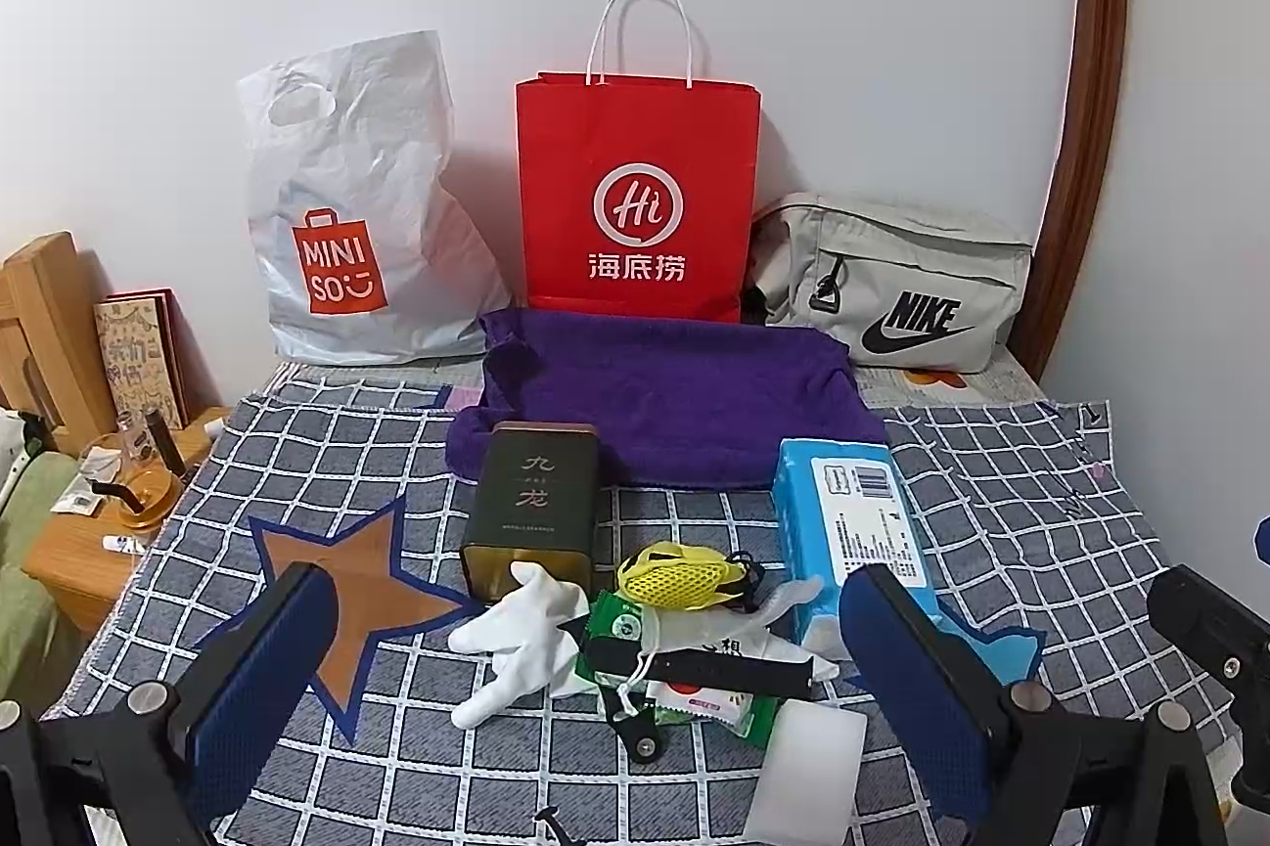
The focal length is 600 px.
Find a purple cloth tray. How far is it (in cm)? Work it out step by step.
Pixel: (689, 403)
Edge pixels: (484, 393), (870, 411)
Size in the image = √((870 − 484)² + (411 − 393)²) = 386 px
True size ≈ 34.5 cm
Depth = focal length × true size / size in the image = 600 × 34.5 / 386 = 53.6 cm
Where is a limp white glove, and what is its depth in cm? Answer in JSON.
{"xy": [526, 642], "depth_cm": 30.8}
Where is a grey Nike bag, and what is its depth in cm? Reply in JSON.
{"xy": [918, 289], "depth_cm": 57.2}
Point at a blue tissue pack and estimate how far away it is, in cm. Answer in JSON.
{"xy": [841, 505], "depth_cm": 37.4}
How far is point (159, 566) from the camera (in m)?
0.357
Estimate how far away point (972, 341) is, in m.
0.596
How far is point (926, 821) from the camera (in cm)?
23.8
